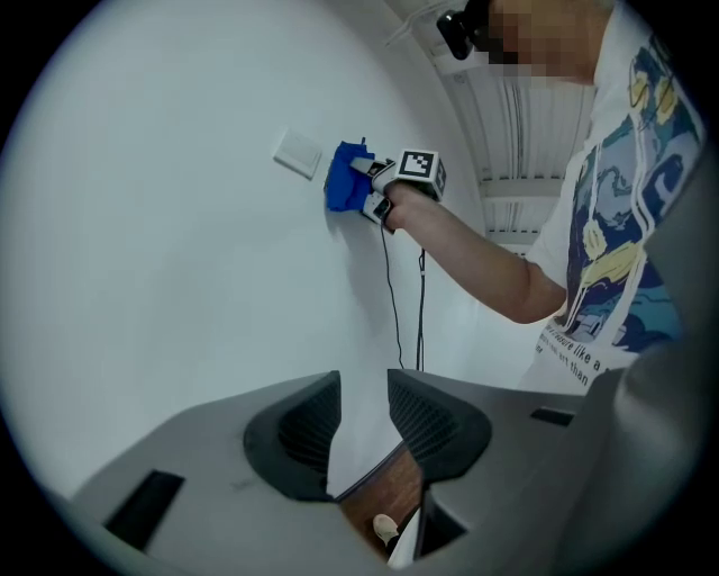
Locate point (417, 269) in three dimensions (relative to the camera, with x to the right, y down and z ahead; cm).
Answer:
(22.6, -7.1, 65.3)

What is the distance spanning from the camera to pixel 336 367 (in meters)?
0.396

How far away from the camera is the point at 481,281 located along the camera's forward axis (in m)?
0.243

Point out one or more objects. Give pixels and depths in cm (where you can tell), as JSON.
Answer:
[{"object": "dark wooden floor", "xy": [376, 501]}, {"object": "plate", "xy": [298, 154], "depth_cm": 27.2}]

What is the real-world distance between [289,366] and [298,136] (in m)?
0.463

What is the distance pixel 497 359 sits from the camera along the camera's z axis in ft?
6.220

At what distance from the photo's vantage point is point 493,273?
0.754ft

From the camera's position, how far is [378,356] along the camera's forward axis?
0.516 metres

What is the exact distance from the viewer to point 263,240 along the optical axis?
26.0cm

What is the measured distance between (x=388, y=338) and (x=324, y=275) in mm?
322

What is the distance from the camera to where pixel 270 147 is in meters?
0.236

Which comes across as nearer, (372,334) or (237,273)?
(237,273)

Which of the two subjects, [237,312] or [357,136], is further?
[357,136]

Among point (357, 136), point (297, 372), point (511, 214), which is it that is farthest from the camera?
point (511, 214)

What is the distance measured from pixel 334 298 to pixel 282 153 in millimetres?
316

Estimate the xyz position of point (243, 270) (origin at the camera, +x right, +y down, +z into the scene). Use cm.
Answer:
(-18.9, -2.7, 24.1)

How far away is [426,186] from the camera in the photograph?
0.260m

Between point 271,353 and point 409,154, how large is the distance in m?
0.438
